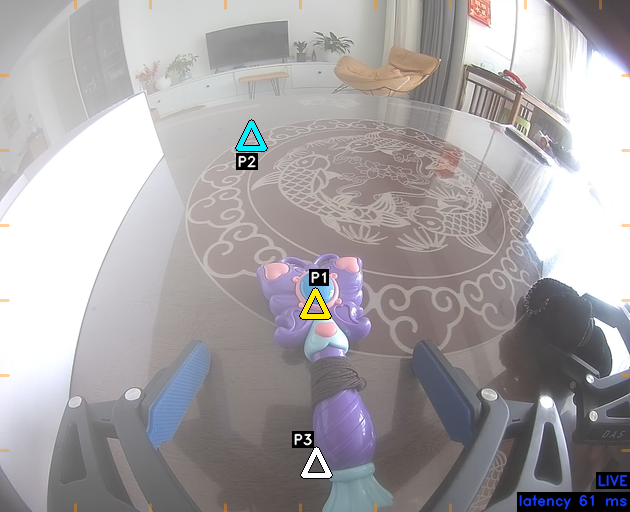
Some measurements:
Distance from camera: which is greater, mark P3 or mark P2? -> Mark P2
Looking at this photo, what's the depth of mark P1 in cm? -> 10.8 cm
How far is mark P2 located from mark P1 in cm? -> 26.6 cm
